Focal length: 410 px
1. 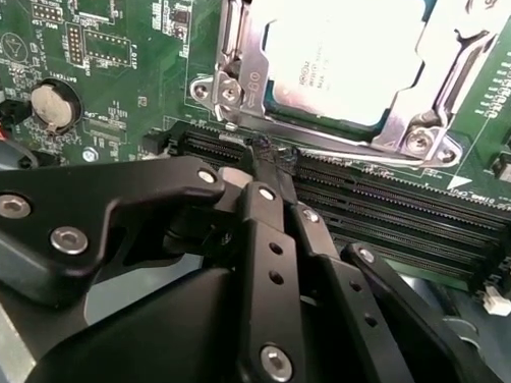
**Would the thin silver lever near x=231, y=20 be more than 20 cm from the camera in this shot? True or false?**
false

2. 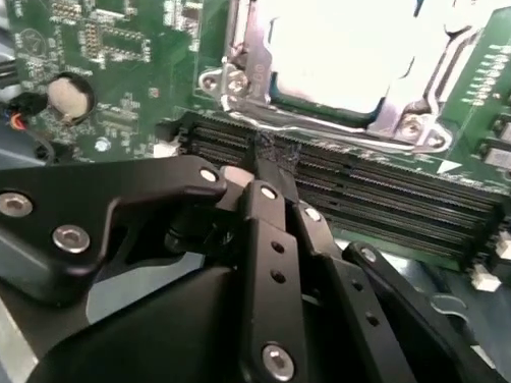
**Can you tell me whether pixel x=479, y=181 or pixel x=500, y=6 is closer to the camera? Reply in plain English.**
Pixel x=500, y=6.

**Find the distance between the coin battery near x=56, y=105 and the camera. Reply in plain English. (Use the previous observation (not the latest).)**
It's about 17.0 cm away.

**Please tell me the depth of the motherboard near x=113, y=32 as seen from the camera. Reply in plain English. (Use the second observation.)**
Its depth is about 16.5 cm.

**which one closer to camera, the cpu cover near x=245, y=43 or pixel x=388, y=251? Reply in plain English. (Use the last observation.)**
It's the cpu cover near x=245, y=43.

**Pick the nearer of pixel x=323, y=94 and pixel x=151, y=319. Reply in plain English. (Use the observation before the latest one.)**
Pixel x=151, y=319 is the nearer one.

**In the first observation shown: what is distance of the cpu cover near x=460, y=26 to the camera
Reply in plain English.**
Close to 12.0 cm.

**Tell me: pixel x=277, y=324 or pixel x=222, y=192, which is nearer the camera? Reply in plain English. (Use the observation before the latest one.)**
Pixel x=277, y=324 sits closer.

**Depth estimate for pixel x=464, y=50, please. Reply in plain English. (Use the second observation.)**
About 13.7 cm from the camera.

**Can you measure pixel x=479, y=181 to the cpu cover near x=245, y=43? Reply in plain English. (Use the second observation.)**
My estimate is 10.9 cm.

